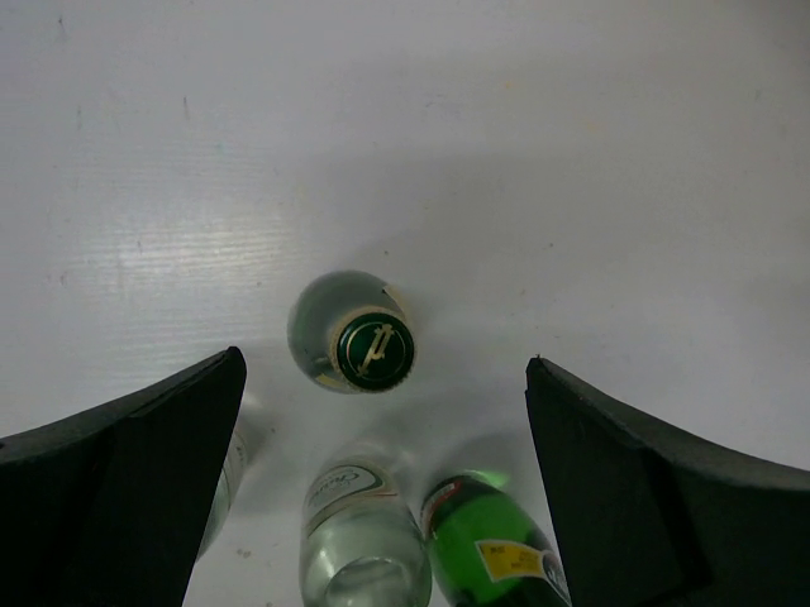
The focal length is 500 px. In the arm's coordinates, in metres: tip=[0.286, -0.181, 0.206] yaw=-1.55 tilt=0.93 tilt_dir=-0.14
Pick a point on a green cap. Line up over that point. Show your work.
Green cap: pixel (372, 353)
Where the gripper would land: (380, 363)
Offset right in the picture ≈ -0.002 m
Offset up in the picture ≈ 0.003 m
Picture right, in the arm's axes = (cos(yaw), sin(yaw)) = (cos(-1.55), sin(-1.55)) = (0.021, -1.000)
Picture up, in the arm's axes = (-sin(yaw), cos(yaw)) = (1.000, 0.021)
Move = offset right × picture right + offset up × picture up = -0.002 × (0.021, -1.000) + 0.003 × (1.000, 0.021) = (0.003, 0.002) m
Goal = tip + move = (0.286, -0.181) + (0.003, 0.002) = (0.289, -0.179) m
Distance to move = √(0.003² + 0.002²) = 0.004 m
Lined up before the move (within 0.02 m)? 0.004 < 0.02, so yes
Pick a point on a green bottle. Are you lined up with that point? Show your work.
Green bottle: pixel (494, 559)
Where the gripper would land: (380, 363)
Offset right in the picture ≈ 0.073 m
Offset up in the picture ≈ -0.106 m
Picture right, in the arm's axes = (cos(yaw), sin(yaw)) = (cos(-1.55), sin(-1.55)) = (0.021, -1.000)
Picture up, in the arm's axes = (-sin(yaw), cos(yaw)) = (1.000, 0.021)
Move = offset right × picture right + offset up × picture up = 0.073 × (0.021, -1.000) + (-0.106) × (1.000, 0.021) = (-0.104, -0.075) m
Goal = tip + move = (0.286, -0.181) + (-0.104, -0.075) = (0.182, -0.256) m
Distance to move = √((-0.104)² + (-0.075)²) = 0.128 m
Lined up (within 0.02 m)? 0.128 ≥ 0.02, so no
